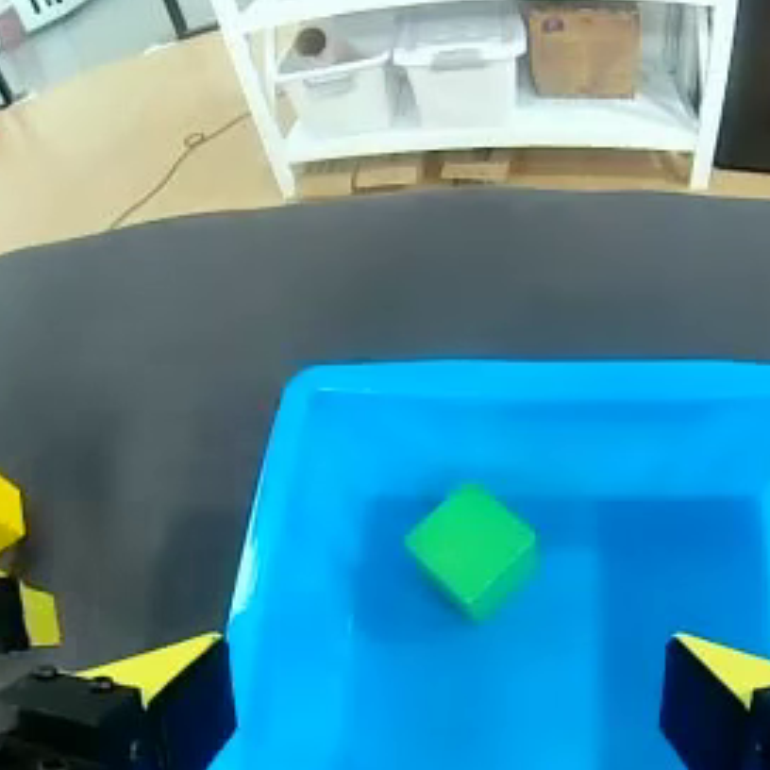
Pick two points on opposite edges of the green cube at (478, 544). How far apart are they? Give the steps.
Actual size: about 3.1 cm
Edges: (440, 583), (510, 513)
Size in pixels = sqrt((510 - 440)^2 + (583 - 513)^2) = 99 px
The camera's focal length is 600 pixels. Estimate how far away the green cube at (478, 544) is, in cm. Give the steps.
Depth = focal length * actual size / size in pixels = 600 * 3.1 / 99 = 18.8 cm
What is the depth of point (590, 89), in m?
1.296
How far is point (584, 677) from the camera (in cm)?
18.2
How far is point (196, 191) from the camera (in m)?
1.564
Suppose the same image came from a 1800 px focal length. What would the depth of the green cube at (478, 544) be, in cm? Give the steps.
Depth = focal length * actual size / size in pixels = 1800 * 3.1 / 99 = 56.4 cm
